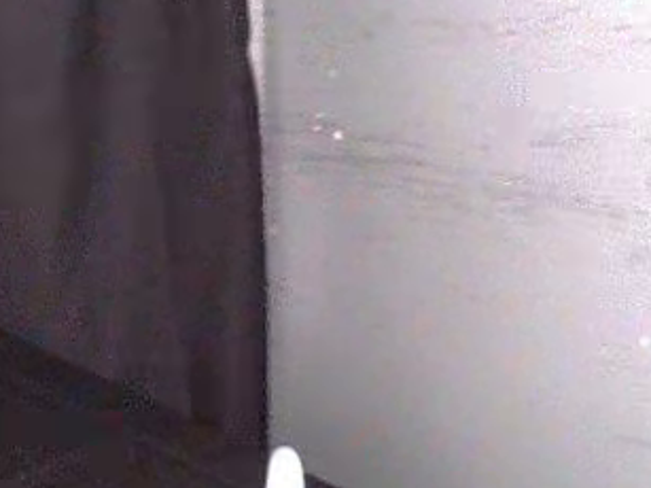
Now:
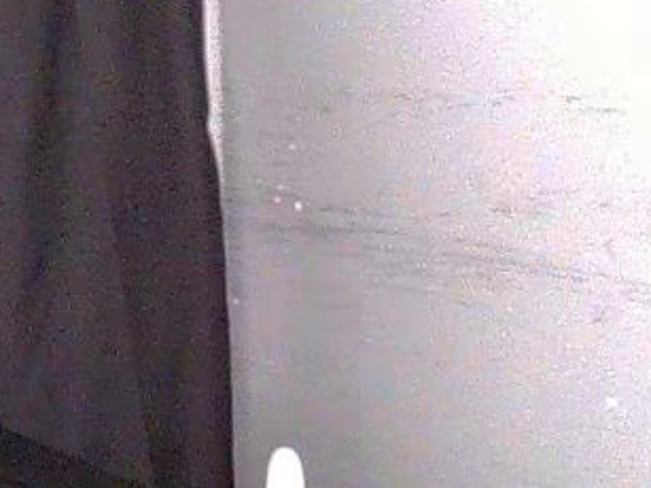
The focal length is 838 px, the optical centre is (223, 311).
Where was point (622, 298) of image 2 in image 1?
out of view
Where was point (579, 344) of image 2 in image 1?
[616, 283]
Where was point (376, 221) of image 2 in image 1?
[415, 152]
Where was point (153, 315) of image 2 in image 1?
[191, 242]
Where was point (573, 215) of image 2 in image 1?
[617, 150]
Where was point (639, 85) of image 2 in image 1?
out of view
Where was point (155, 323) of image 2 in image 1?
[193, 250]
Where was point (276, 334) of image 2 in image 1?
[313, 264]
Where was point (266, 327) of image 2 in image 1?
[303, 257]
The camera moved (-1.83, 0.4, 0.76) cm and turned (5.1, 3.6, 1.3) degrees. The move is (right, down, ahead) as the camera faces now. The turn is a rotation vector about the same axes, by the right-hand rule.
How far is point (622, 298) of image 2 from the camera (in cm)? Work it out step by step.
Match in image 1: out of view, so can't triangulate
Estimated depth ≈ 67.2 cm
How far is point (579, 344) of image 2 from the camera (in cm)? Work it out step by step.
Match in image 1: (616, 283)
Lens distortion: small
With the camera's turn undone = (616, 283) rotated by (-5.1, -3.6, -1.3) degrees = (554, 349)
Shift in x = 554 - 579 = -25 px
Pixels from centre = 554 - 223 = 331 px
Depth = (focal length * move right - pixels from centre * move ahead) / shift = (838 * (-1.83) - 331 * 0.76) / (-25) = (-1533.54 - 251.56) / (-25) = -1785.1 / (-25) = 71.4 cm
